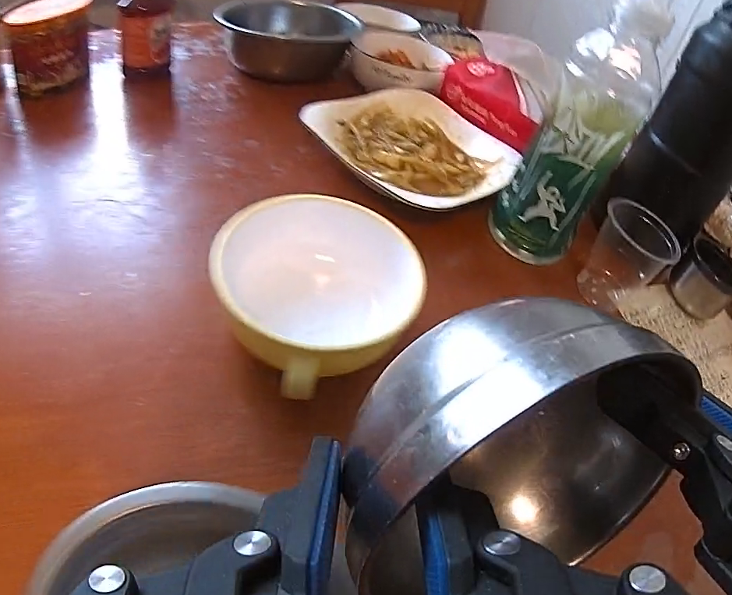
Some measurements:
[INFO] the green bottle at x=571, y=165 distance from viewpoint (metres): 0.297
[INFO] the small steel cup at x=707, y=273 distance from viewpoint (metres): 0.341
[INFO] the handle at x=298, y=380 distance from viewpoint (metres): 0.218
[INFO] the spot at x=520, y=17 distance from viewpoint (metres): 1.001
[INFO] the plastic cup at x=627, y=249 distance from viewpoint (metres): 0.299
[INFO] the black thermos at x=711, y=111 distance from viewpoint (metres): 0.287
